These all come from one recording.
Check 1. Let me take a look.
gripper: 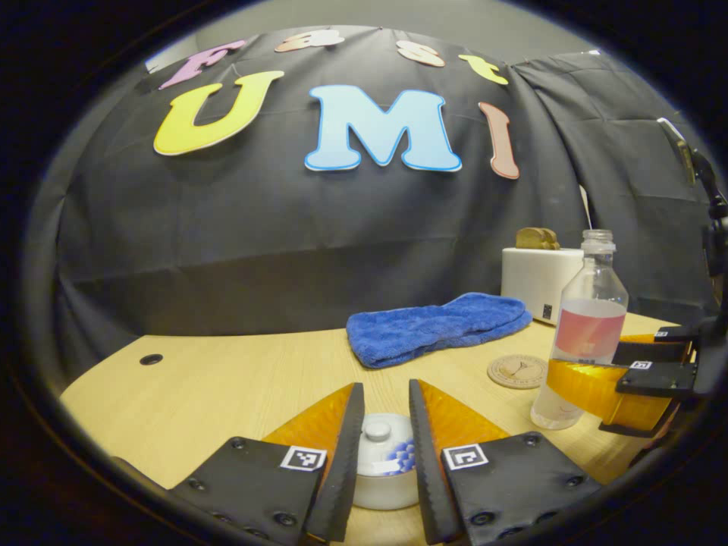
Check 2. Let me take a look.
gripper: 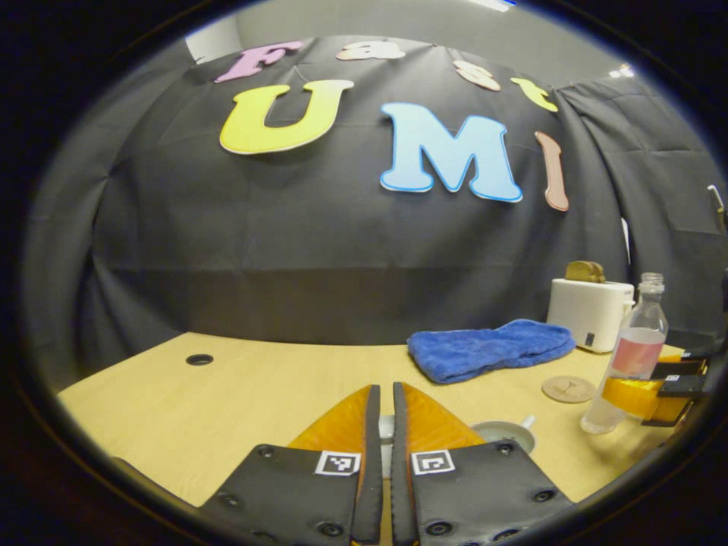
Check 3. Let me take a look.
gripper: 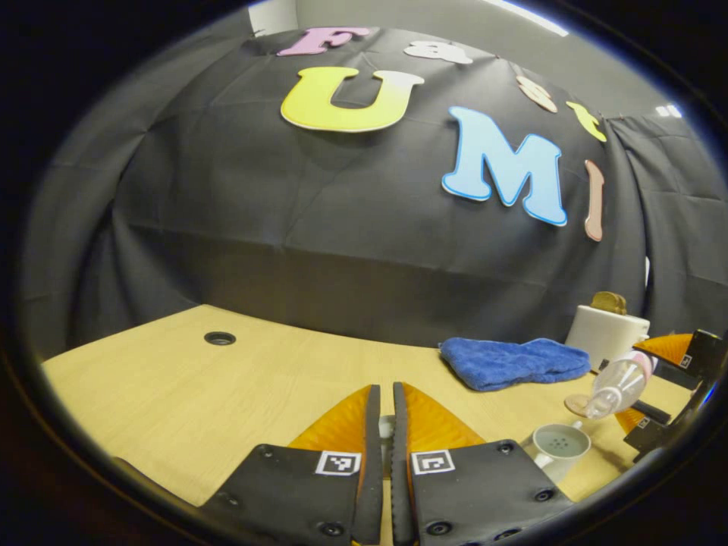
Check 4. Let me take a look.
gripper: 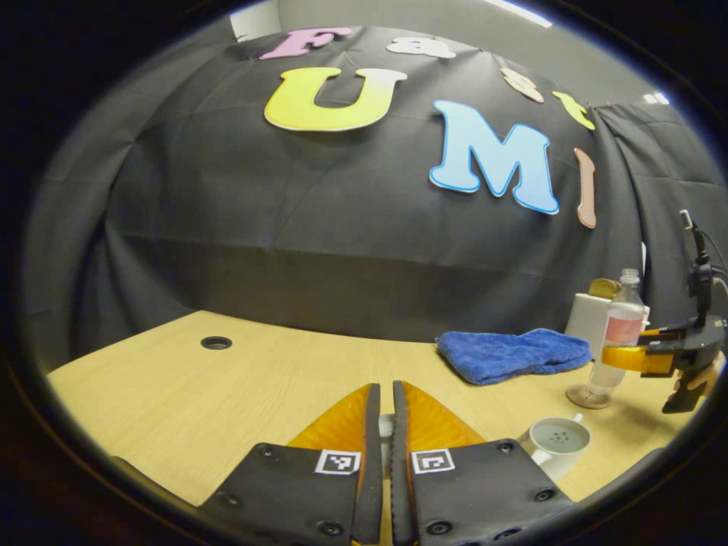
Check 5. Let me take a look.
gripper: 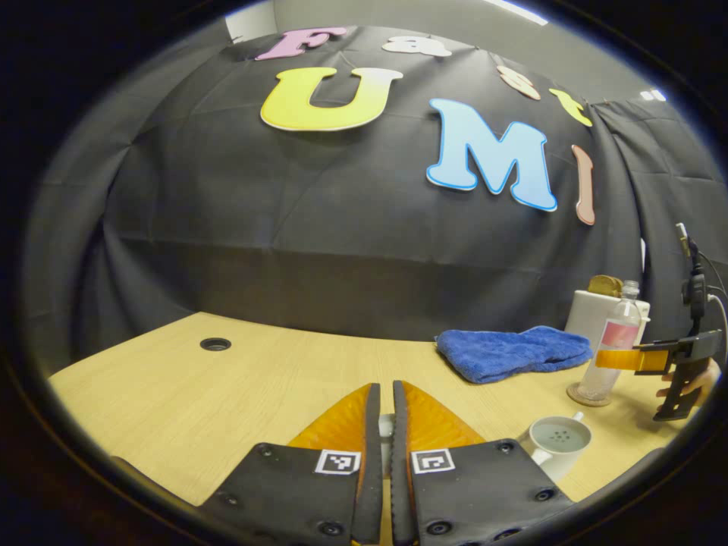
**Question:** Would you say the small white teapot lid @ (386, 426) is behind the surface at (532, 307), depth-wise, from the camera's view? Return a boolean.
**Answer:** False

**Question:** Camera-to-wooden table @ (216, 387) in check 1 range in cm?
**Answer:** 26.5

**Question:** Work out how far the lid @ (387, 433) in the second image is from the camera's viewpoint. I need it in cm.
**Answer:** 7.7

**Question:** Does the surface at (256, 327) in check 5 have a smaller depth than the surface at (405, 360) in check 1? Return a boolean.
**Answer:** False

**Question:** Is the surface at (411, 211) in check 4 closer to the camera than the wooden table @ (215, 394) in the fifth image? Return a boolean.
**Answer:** False

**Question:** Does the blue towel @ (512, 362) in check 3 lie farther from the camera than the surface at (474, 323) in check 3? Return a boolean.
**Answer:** False

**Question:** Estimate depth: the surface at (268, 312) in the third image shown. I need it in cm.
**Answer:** 50.5

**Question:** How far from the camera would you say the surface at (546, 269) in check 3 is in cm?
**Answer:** 50.1

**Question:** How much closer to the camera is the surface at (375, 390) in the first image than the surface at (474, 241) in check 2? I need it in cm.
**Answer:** 25.6

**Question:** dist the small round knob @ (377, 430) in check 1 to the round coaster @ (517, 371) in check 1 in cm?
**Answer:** 24.1

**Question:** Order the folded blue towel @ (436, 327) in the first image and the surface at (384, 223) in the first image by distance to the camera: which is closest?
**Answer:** folded blue towel @ (436, 327) in the first image

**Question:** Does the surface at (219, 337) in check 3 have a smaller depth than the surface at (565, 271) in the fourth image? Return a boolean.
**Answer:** True

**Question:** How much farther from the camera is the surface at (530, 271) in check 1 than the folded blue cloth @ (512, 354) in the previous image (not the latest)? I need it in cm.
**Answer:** 8.8

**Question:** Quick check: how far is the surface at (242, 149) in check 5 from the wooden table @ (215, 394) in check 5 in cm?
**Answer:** 55.2

